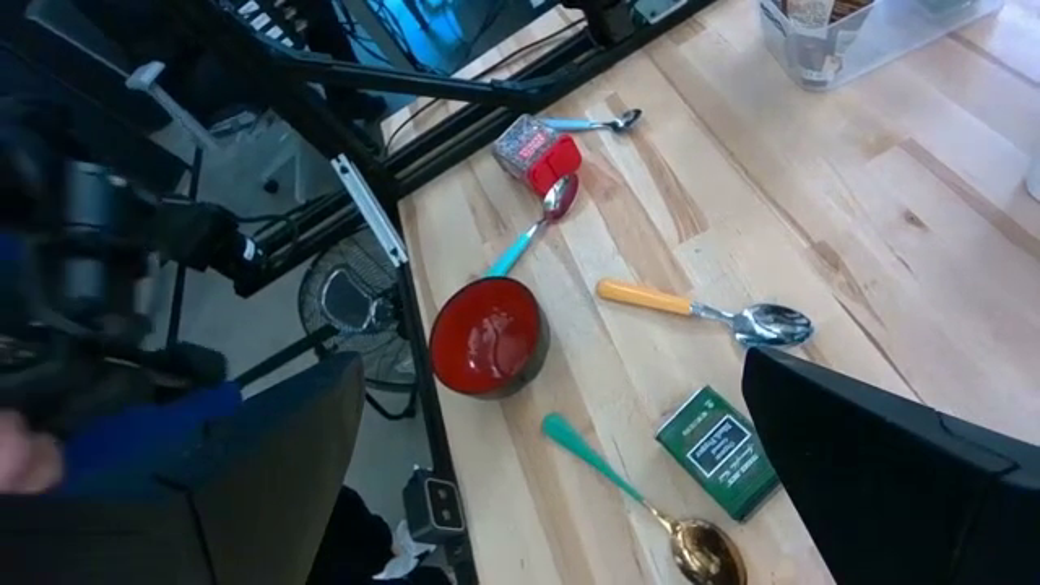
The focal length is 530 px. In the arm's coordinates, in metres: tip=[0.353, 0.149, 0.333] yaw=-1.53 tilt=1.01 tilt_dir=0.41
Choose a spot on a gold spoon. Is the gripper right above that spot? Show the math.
Gold spoon: at (706, 554)
Going straight down, the gripper lands at: (780, 538)
Gap right in the picture ≈ -0.046 m
Gap up in the picture ≈ -0.009 m
Picture right, in the arm's axes = (cos(yaw), sin(yaw)) = (cos(-1.53), sin(-1.53)) = (0.041, -0.999)
Picture up, in the arm's axes = (-sin(yaw), cos(yaw)) = (0.999, 0.041)
Move = gap right · picture right + gap up · picture up = -0.046 · (0.041, -0.999) + (-0.009) · (0.999, 0.041) = (-0.011, 0.046) m
New position = tip + move = (0.353, 0.149) + (-0.011, 0.046) = (0.342, 0.195) m
Length of the move = √((-0.011)² + 0.046²) = 0.047 m
Lined up (within 0.02 m)? 0.047 ≥ 0.02, so no
